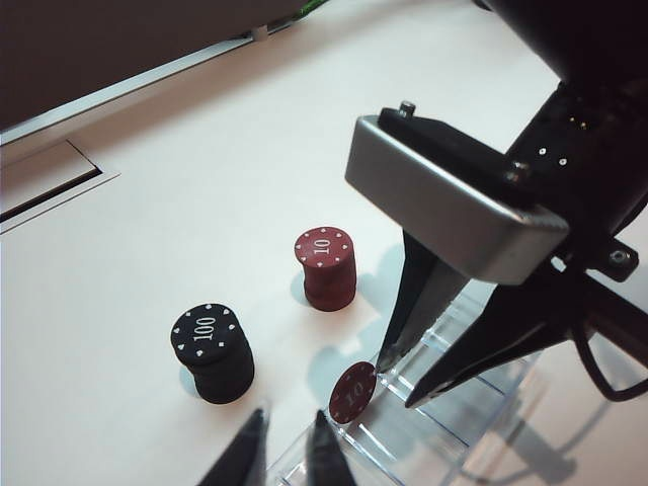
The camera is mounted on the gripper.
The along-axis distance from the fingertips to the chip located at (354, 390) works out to 12.9 centimetres.
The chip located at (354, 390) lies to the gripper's right.
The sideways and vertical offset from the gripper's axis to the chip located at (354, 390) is 2.1 centimetres right and 12.5 centimetres down.
